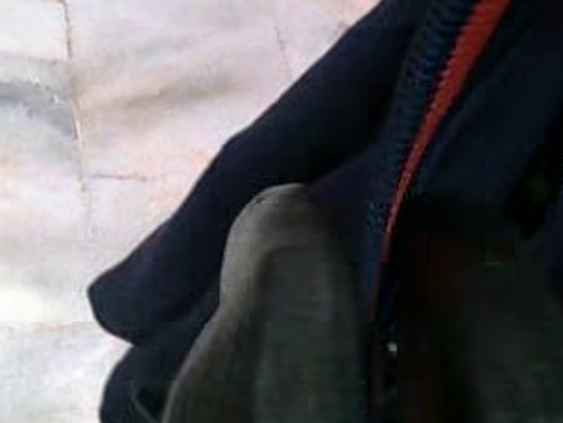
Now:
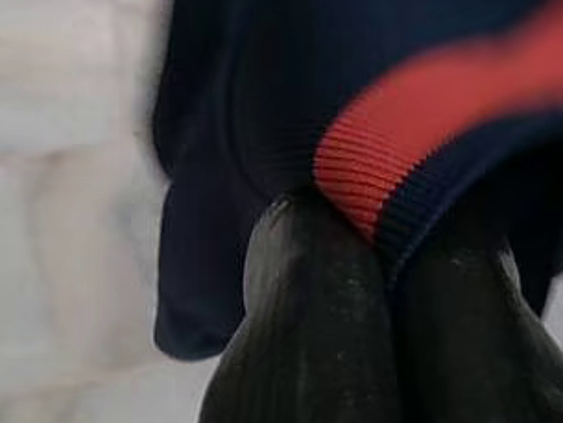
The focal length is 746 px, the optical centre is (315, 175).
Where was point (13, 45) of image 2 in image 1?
out of view
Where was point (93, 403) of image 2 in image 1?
out of view
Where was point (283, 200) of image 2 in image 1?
on the gripper
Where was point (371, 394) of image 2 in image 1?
on the gripper
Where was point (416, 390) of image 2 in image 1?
on the gripper
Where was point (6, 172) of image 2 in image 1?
out of view
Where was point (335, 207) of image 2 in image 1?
on the gripper
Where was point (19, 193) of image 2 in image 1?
out of view
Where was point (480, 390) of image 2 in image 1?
on the gripper
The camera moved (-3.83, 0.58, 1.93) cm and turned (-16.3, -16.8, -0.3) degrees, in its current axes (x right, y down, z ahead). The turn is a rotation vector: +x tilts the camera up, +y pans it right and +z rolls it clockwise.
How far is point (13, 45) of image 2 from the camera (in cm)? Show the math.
Same point in image 1: out of view, so can't triangulate
Depth by eye: about 82.7 cm
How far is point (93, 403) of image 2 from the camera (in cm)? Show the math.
Same point in image 1: out of view, so can't triangulate
Depth by eye: about 71.8 cm
